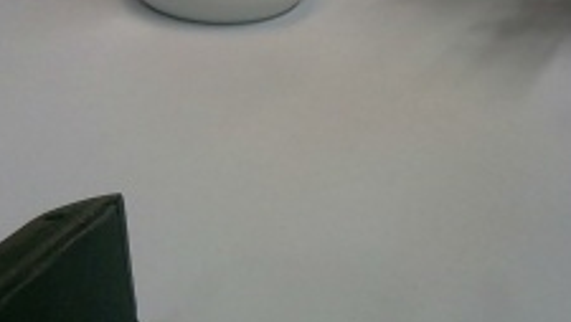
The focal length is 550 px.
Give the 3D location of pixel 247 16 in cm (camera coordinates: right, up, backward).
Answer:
(-2.2, 8.7, -34.4)

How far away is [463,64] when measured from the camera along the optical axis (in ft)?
1.057

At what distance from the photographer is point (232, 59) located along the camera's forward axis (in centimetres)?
31.6

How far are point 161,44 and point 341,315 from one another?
0.673 ft

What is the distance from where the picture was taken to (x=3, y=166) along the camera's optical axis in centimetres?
24.1

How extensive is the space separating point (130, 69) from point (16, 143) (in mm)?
74

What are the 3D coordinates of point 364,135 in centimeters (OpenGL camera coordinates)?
(3.8, 1.2, -26.4)

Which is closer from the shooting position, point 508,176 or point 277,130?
point 508,176

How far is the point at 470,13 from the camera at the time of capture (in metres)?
0.377

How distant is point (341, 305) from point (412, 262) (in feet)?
0.112

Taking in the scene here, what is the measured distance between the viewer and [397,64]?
0.318 meters

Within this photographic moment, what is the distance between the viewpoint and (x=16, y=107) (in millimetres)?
274

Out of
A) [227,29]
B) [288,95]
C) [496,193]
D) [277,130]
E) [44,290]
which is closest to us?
[44,290]

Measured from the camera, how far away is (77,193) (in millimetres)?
229

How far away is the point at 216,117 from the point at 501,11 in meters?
0.232

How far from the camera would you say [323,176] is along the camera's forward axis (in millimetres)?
240

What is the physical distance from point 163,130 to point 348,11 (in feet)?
0.556

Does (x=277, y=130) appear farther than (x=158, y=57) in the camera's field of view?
No

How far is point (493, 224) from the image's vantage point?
0.716 ft

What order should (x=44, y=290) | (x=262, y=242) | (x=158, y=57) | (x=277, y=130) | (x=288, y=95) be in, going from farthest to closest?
1. (x=158, y=57)
2. (x=288, y=95)
3. (x=277, y=130)
4. (x=262, y=242)
5. (x=44, y=290)

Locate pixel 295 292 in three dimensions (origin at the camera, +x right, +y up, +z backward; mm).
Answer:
(4, -46, -191)

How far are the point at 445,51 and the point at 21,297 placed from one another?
30.4 cm
